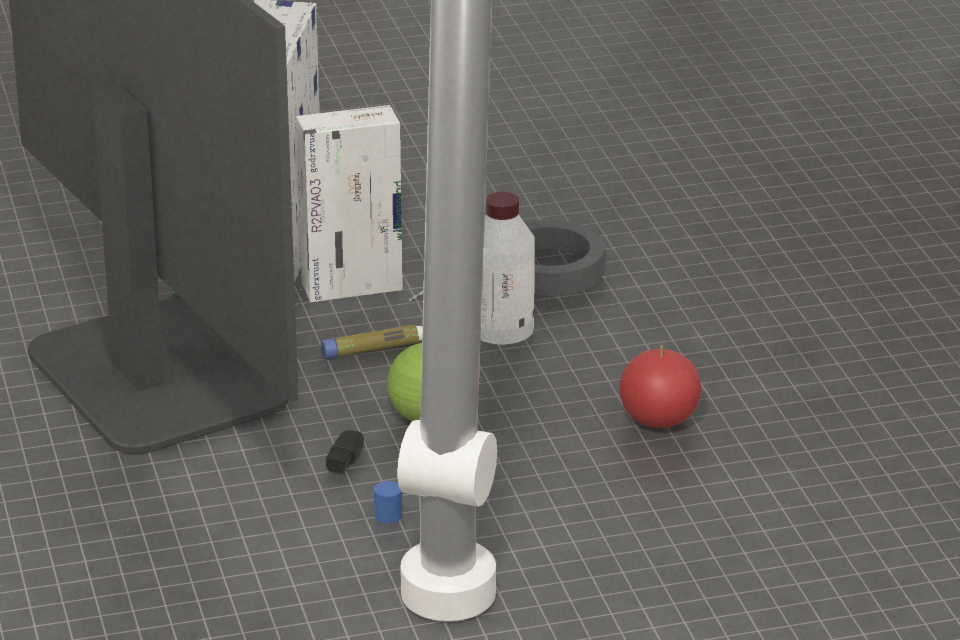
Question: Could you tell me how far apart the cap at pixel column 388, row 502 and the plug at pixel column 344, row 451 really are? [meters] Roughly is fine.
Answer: 0.1m

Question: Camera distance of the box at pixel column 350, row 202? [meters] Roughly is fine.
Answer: 2.7m

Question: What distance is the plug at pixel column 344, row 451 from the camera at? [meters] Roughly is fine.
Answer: 2.5m

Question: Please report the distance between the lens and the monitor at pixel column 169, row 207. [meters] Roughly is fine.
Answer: 2.5m

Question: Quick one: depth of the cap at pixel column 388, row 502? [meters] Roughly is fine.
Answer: 2.5m

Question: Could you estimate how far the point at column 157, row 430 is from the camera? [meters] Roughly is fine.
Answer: 2.6m

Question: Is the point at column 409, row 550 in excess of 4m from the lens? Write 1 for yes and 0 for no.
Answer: 0

